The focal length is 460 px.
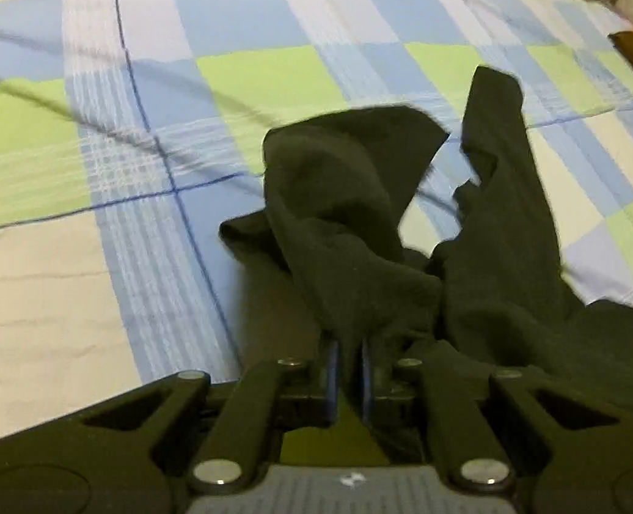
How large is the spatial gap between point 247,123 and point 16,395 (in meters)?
0.30

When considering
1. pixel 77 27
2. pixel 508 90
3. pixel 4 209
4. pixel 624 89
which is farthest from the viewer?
pixel 624 89

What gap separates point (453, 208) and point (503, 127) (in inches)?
6.34

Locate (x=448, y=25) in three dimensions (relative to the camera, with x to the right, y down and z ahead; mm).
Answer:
(191, -344, 593)

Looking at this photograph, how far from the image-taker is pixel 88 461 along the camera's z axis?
6.2 centimetres

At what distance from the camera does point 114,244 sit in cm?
32.1

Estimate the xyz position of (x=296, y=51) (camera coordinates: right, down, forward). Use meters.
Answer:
(-0.026, -0.225, 0.467)

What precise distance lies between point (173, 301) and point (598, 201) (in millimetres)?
533

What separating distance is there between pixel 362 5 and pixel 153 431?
1.992 feet

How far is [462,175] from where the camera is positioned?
1.495ft

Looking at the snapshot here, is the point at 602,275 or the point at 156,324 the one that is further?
the point at 602,275

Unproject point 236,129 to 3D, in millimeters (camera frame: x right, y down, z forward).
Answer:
(-74, -114, 398)

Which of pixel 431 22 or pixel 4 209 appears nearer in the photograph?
pixel 4 209

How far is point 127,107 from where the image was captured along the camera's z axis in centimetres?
37.4

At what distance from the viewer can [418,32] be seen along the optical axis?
55.9 centimetres

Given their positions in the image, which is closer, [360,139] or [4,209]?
[4,209]

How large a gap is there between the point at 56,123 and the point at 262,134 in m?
0.19

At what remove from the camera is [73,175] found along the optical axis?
13.07 inches

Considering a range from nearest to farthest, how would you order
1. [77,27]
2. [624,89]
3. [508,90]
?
1. [77,27]
2. [508,90]
3. [624,89]

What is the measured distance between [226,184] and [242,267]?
0.08 m

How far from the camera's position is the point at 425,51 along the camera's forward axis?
0.54 metres

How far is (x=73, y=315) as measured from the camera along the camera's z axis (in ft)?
0.95

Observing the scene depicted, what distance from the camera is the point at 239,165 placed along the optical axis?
0.38 m
